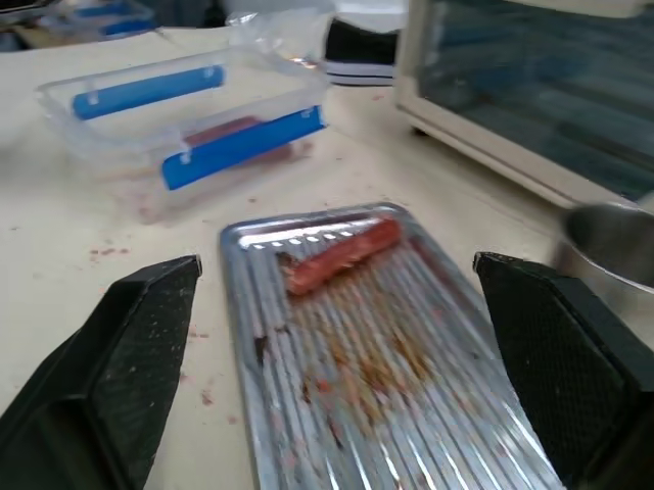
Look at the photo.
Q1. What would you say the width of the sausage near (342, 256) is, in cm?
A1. My estimate is 1.6 centimeters.

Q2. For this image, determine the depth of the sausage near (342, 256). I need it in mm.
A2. Its depth is about 250 millimeters.

